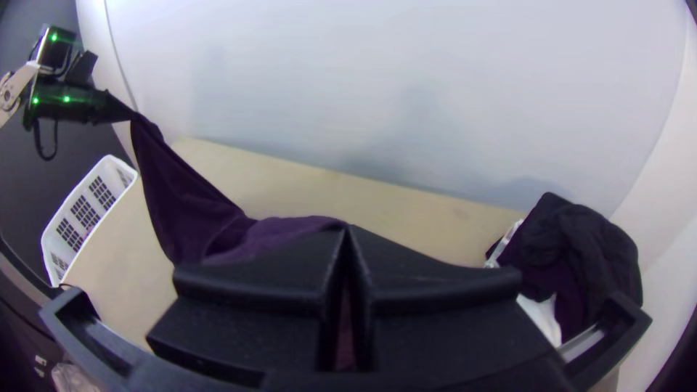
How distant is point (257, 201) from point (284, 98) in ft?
0.803

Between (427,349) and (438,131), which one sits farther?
(438,131)

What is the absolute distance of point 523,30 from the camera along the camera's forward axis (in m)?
0.308

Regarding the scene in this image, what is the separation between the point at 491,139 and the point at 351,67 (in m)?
0.325

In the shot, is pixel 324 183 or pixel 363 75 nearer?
pixel 363 75

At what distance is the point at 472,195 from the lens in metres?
0.567

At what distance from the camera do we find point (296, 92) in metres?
0.535

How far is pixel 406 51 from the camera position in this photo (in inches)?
16.19

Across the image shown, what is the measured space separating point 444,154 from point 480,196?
158 millimetres

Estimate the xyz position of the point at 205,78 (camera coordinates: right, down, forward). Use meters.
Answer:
(-0.398, -0.242, 0.576)

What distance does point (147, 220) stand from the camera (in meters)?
0.473

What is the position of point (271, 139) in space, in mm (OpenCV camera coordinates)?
(-207, -71, 645)

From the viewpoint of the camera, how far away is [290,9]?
0.410 meters

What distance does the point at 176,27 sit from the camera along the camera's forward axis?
480 mm

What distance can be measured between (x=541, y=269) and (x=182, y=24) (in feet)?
3.010

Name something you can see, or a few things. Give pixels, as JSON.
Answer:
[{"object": "dark cloth", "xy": [181, 206]}]

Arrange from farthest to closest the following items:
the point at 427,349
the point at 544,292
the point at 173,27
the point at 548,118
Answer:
1. the point at 173,27
2. the point at 548,118
3. the point at 544,292
4. the point at 427,349

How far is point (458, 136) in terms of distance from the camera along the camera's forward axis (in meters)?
0.486
